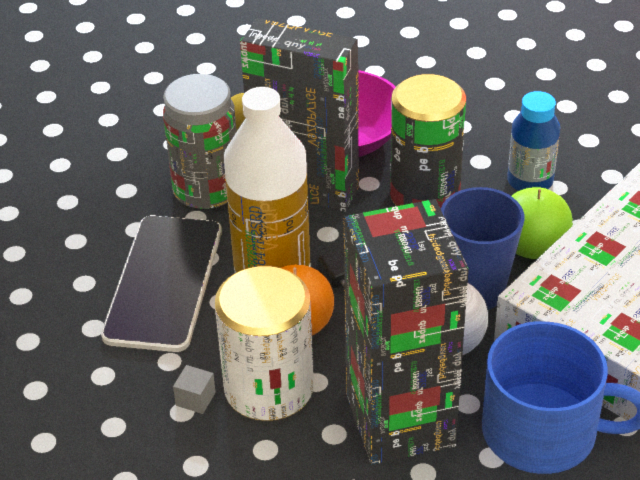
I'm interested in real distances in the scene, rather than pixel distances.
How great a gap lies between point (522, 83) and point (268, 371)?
0.513 m

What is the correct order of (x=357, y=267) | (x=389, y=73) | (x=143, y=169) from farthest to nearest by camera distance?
(x=389, y=73), (x=143, y=169), (x=357, y=267)

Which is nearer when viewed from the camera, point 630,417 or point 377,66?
point 630,417

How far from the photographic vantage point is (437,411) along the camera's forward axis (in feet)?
3.470

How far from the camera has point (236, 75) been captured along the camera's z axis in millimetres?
1454

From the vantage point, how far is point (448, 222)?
1179 millimetres

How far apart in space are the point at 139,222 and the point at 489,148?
1.149ft

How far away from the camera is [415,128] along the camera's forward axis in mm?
1214

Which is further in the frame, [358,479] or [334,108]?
[334,108]

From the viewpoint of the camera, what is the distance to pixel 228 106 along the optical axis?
4.069 ft

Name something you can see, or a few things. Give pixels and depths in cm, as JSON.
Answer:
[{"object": "box", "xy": [312, 100], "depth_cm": 121.8}, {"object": "block", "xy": [194, 389], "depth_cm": 111.2}]

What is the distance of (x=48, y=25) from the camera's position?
152.8 cm

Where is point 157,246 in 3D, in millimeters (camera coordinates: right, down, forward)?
(-148, 6, 1257)

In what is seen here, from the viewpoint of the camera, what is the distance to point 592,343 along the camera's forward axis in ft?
3.505

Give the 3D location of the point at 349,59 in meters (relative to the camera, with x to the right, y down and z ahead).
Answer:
(0.025, -0.156, 1.191)

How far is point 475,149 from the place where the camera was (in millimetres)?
1358

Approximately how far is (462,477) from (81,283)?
1.284ft

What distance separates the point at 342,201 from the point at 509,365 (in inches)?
10.27
